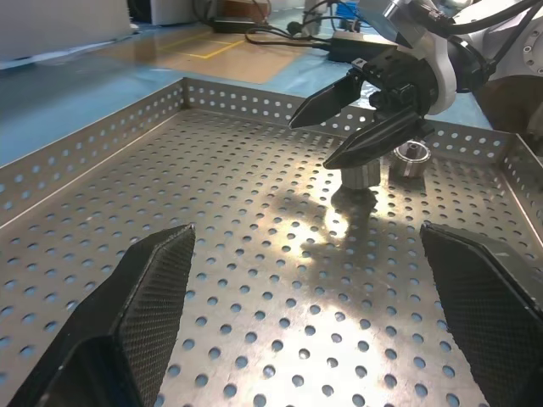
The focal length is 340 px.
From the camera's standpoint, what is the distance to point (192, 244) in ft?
0.320

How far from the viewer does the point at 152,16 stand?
33.20 inches

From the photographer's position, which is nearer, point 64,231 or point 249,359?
point 249,359

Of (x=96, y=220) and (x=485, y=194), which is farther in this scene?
(x=485, y=194)

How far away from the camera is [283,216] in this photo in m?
0.268

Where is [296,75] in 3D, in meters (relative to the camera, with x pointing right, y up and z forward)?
(0.043, 0.240, 0.605)

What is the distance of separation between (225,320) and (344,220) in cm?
13.0

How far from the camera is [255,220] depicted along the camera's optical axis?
263mm

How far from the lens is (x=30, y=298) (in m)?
0.189

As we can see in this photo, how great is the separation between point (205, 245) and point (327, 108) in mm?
179

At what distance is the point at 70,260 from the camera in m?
0.214

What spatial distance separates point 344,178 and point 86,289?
22.1 cm

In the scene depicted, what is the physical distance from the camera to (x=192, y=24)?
97.4 cm

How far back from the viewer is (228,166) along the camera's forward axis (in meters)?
0.327

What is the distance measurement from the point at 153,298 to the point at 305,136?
346 mm

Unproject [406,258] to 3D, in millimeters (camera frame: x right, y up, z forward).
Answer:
(96, -38, 236)

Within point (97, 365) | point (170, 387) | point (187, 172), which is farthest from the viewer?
point (187, 172)

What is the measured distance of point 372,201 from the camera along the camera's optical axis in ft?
0.969

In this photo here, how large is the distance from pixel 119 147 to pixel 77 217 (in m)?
0.108

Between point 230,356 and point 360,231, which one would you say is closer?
point 230,356

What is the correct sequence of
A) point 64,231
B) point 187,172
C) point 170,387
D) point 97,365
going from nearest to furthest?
point 97,365 < point 170,387 < point 64,231 < point 187,172

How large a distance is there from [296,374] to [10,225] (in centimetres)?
22.3

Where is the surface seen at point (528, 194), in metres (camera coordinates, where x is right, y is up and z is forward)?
(0.233, 0.010, 0.298)
